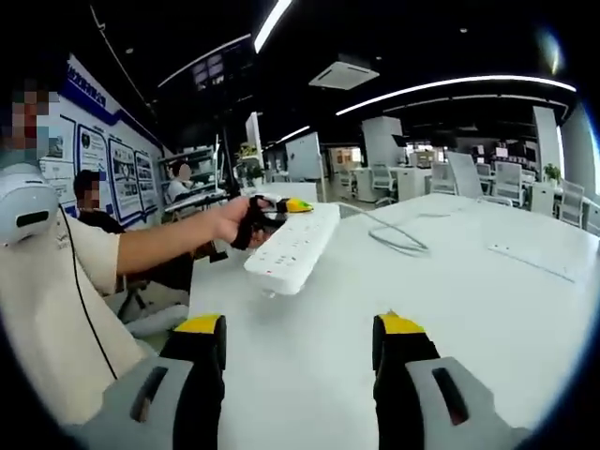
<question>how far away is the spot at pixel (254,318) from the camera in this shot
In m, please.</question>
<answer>Roughly 0.249 m.</answer>
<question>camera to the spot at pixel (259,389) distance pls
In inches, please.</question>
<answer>Roughly 5.5 in.</answer>
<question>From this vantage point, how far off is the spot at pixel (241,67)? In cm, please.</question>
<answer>Roughly 59.1 cm.</answer>
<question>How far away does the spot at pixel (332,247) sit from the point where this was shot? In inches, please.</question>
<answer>Roughly 17.9 in.</answer>
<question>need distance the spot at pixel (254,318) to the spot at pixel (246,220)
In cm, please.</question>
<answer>Roughly 17.8 cm.</answer>
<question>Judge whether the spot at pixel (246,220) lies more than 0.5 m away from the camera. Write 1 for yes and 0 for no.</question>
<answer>0</answer>
